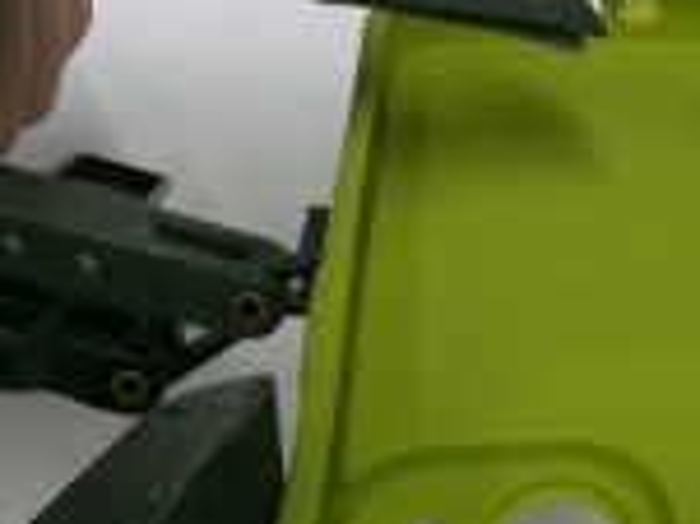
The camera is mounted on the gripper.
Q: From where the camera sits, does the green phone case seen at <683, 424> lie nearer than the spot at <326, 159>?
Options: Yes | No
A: Yes
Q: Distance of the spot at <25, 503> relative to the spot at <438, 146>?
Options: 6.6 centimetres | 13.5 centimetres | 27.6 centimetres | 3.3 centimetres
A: 13.5 centimetres
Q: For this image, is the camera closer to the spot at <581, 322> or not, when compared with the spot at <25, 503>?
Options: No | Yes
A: Yes
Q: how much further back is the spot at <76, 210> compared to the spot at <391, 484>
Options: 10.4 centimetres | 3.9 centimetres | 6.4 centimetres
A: 6.4 centimetres
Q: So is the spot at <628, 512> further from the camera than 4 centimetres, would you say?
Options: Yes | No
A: Yes
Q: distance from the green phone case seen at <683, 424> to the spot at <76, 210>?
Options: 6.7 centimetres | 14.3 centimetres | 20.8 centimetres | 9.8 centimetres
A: 9.8 centimetres
